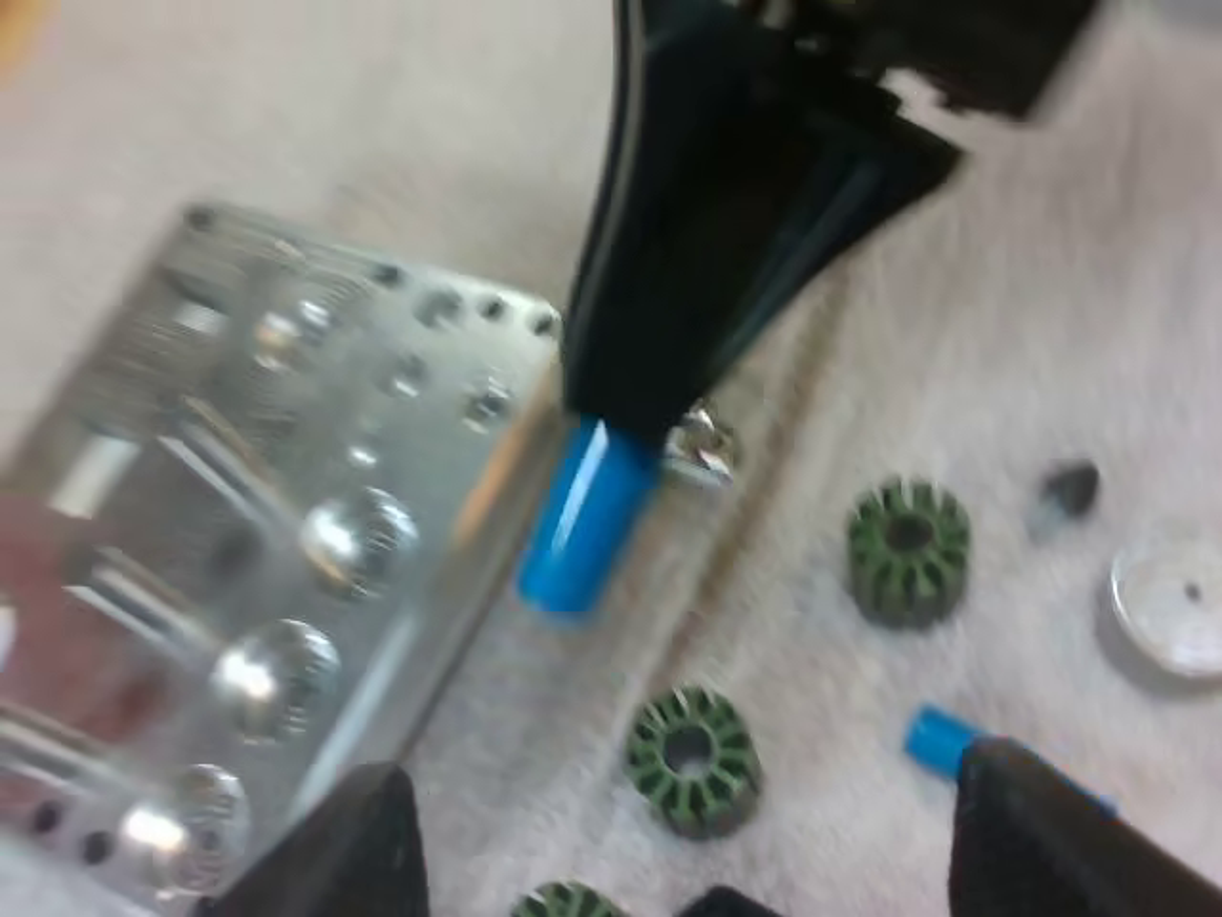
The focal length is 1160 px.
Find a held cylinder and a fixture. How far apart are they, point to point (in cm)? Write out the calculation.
Held cylinder: at (583, 516), depth ≈ 19.8 cm
Fixture: at (249, 537), depth ≈ 39.0 cm
Gap in the image plane ≈ 12.0 cm
Depth gap = 39.0 - 19.8 = 19.2 cm
Distance = sqrt(gap in the image plane^2 + depth gap^2) = sqrt(12.0^2 + 19.2^2) = 22.6 cm
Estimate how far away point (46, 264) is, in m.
0.53
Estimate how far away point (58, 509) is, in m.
0.41
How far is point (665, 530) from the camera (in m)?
0.42
